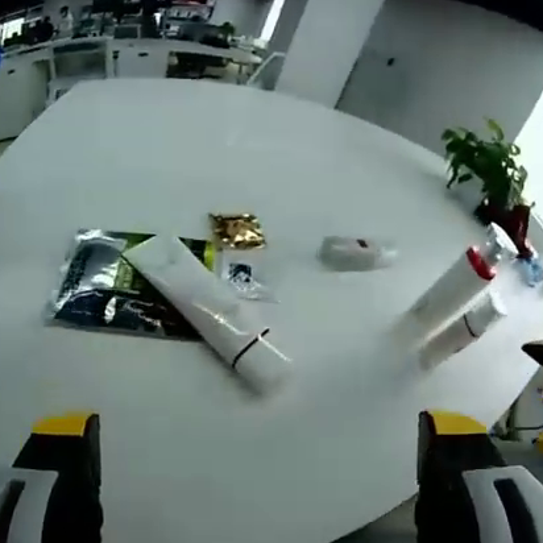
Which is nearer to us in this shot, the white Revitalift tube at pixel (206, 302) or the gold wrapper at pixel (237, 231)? the white Revitalift tube
